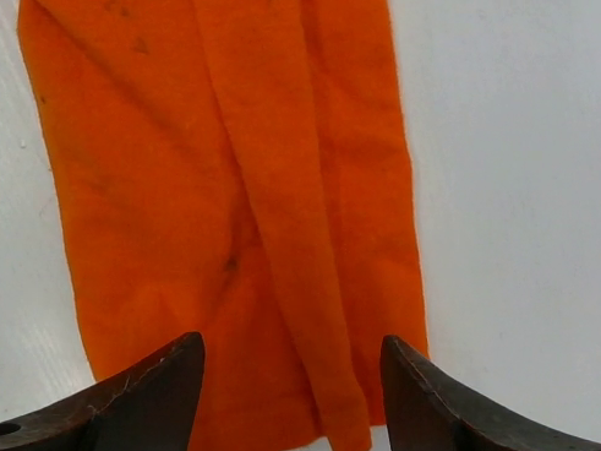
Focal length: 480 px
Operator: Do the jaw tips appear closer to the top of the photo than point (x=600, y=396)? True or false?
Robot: True.
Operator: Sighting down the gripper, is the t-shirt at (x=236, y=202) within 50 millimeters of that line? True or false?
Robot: True
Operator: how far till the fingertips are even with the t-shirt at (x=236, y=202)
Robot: Around 4.4 centimeters forward.
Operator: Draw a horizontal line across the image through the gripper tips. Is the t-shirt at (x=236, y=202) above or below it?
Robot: In the image, the t-shirt at (x=236, y=202) is above the gripper tips.
